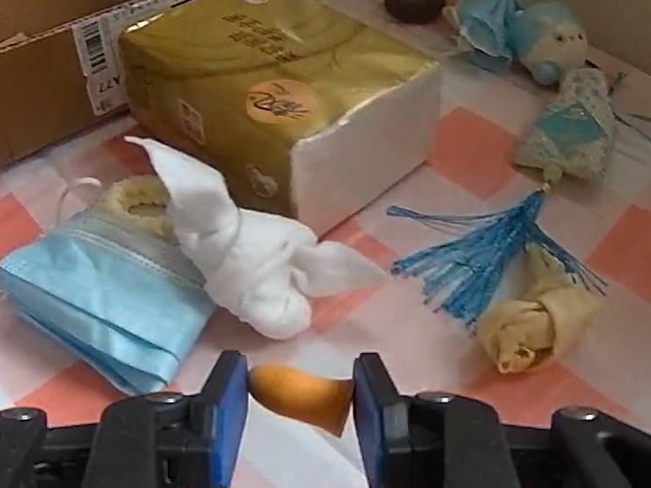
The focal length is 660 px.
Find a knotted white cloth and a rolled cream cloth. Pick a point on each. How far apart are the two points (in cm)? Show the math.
Knotted white cloth: at (261, 258), depth: about 23.3 cm
Rolled cream cloth: at (538, 329), depth: about 22.4 cm
Gap in the image plane: about 10.3 cm
Depth gap = 23.3 - 22.4 = 0.9 cm
Straight-line distance = sqrt(gap in the image plane^2 + depth gap^2) = sqrt(10.3^2 + 0.9^2) = 10.3 cm
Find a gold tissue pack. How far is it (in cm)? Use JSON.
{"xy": [273, 78], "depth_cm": 27.6}
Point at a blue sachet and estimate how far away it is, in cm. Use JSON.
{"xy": [570, 131], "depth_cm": 31.3}
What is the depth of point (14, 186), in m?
0.319
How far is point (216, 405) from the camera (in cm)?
11.0
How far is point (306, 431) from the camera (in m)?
0.225
